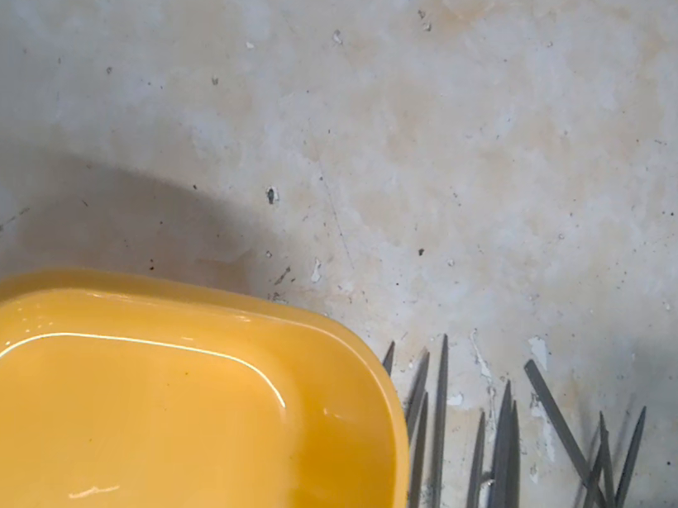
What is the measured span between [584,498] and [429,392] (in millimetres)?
126

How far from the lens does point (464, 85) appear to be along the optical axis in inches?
12.50

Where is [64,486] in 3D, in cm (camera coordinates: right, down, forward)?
(-10.6, 8.4, 19.5)

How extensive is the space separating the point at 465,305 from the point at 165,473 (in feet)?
0.568

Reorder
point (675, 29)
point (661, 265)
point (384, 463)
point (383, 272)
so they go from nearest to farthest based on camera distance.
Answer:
1. point (384, 463)
2. point (383, 272)
3. point (661, 265)
4. point (675, 29)

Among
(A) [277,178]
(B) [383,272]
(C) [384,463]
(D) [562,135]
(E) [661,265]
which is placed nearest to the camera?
(C) [384,463]

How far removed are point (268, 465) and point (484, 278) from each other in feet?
0.495

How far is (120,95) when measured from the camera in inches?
8.84

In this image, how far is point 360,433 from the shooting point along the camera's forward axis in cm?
20.6

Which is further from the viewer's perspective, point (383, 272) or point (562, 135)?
point (562, 135)

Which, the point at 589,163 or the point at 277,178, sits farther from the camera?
the point at 589,163

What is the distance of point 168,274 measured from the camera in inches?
8.91

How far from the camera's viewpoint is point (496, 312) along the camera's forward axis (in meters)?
0.315

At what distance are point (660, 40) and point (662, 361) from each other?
7.66 inches

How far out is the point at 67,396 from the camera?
0.199m

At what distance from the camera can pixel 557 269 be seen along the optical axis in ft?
1.119

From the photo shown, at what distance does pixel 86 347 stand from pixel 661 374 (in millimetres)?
349

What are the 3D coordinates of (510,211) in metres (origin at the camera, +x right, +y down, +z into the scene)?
(0.091, -0.020, 0.326)

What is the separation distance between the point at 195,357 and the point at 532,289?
198mm

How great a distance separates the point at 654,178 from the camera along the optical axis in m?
0.391

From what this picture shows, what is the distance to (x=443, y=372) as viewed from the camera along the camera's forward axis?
0.292 meters

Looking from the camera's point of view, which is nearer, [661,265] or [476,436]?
[476,436]

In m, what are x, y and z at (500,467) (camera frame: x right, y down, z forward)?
(0.084, 0.108, 0.304)
